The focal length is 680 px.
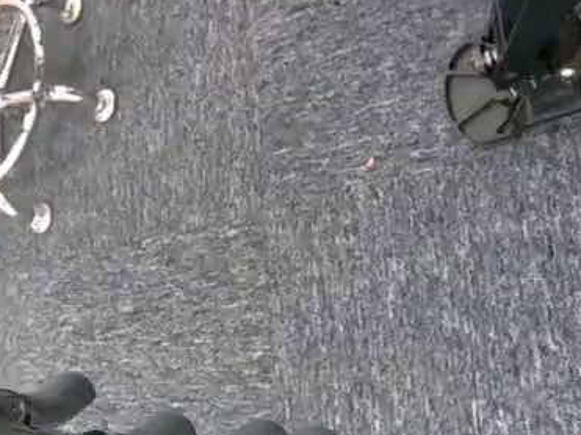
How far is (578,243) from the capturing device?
0.653m

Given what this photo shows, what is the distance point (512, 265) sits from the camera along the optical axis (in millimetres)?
681

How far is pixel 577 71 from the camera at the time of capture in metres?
0.611

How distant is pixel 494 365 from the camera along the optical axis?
67.5cm

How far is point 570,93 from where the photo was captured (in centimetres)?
65.3
